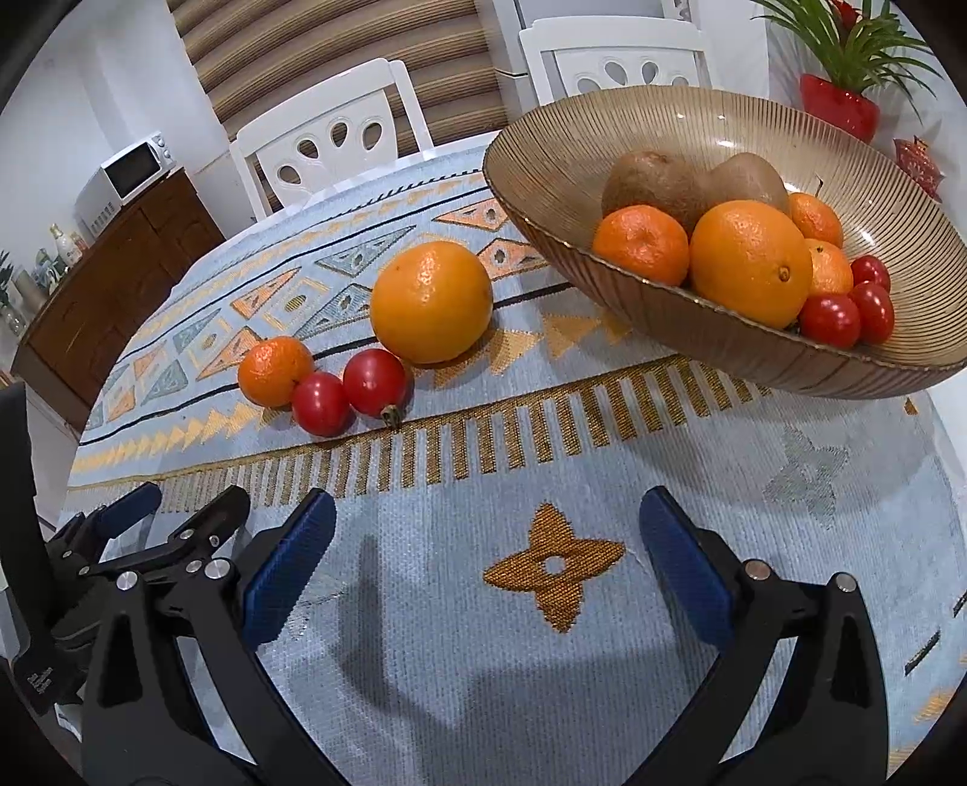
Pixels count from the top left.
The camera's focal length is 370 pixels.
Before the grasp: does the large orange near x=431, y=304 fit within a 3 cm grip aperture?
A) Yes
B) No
B

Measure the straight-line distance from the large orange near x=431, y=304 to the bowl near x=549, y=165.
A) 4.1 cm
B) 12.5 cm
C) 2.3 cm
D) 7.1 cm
B

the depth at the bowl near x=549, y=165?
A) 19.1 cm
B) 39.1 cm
A

